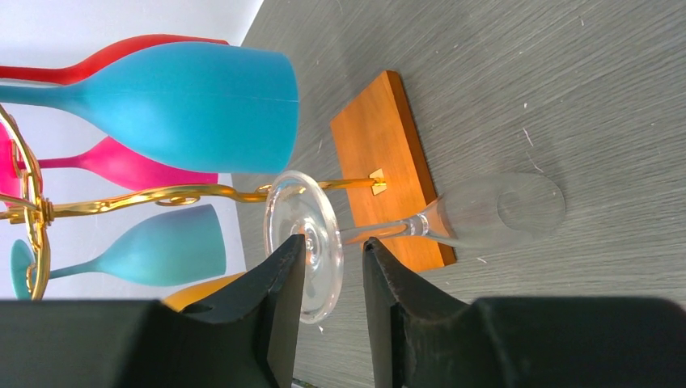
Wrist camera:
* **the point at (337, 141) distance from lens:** 0.449 m
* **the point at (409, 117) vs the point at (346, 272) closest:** The point at (409, 117)
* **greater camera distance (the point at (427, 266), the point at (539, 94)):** The point at (427, 266)
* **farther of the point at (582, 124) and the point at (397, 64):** The point at (397, 64)
